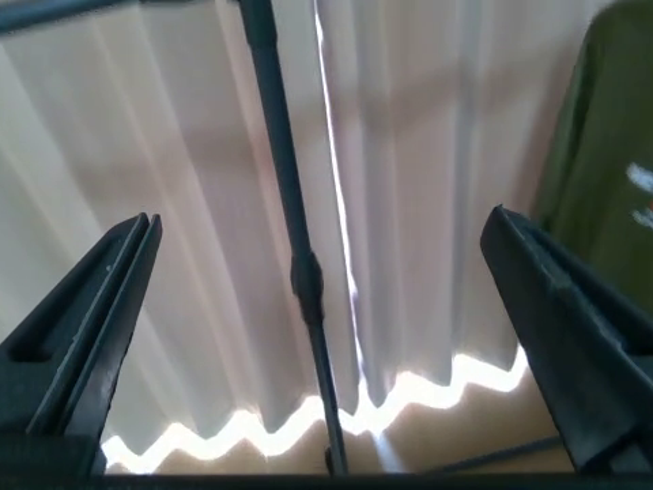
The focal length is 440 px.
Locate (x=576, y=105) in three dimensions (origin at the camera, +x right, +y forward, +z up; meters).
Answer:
(0.332, 0.622, 0.187)

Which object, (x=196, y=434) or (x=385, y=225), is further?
(x=196, y=434)

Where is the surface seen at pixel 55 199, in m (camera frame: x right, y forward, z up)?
(-0.376, 0.579, 0.064)

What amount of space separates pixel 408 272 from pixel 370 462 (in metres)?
0.511

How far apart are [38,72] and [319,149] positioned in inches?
14.05

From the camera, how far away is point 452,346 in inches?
38.67

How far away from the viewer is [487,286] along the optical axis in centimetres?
90.3

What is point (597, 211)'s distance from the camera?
2.145 feet

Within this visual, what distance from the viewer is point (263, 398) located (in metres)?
0.948

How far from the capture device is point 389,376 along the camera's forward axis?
100.2 centimetres

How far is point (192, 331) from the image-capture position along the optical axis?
786 mm

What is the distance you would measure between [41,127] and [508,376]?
109.4 cm

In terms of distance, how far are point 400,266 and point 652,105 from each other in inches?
16.05

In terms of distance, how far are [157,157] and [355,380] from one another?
0.652 m

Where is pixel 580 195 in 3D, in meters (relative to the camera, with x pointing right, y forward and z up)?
(0.357, 0.660, 0.071)

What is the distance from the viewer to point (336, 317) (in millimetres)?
852

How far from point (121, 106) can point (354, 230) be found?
0.389 meters

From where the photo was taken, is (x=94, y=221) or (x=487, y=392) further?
(x=487, y=392)

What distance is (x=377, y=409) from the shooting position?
3.502 feet

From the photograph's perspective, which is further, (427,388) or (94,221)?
(427,388)

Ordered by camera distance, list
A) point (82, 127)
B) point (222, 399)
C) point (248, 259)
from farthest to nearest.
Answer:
point (222, 399)
point (248, 259)
point (82, 127)

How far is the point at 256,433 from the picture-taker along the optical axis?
1.059 meters

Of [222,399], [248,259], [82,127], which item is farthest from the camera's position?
[222,399]
